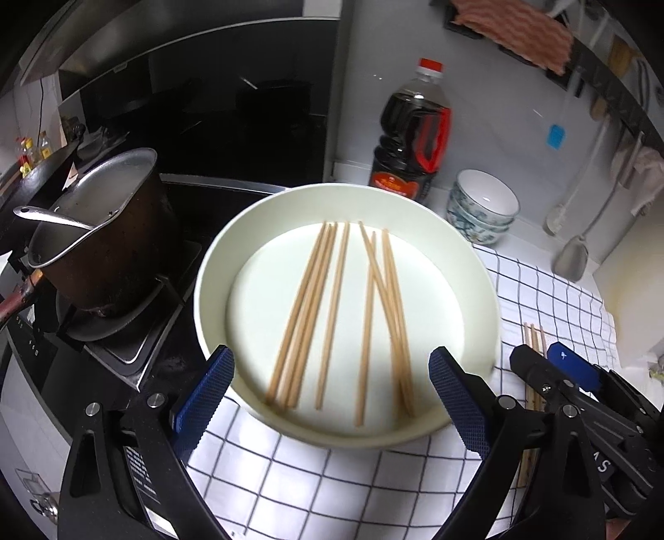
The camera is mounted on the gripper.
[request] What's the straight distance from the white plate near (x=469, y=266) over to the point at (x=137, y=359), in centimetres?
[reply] The point at (x=137, y=359) lies at a distance from the white plate near (x=469, y=266) of about 39.1 cm.
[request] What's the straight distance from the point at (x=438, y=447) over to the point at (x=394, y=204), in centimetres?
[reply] The point at (x=394, y=204) lies at a distance from the point at (x=438, y=447) of about 28.6 cm.
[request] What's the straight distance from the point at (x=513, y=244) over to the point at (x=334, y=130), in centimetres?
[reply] The point at (x=334, y=130) lies at a distance from the point at (x=513, y=244) of about 40.0 cm.
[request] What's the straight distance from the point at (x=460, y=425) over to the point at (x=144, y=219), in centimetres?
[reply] The point at (x=144, y=219) lies at a distance from the point at (x=460, y=425) of about 26.9 cm.
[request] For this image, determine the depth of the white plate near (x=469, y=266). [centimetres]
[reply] The distance from the camera to the white plate near (x=469, y=266) is 26.1 cm.
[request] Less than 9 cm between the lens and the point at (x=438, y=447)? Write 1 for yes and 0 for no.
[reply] 0
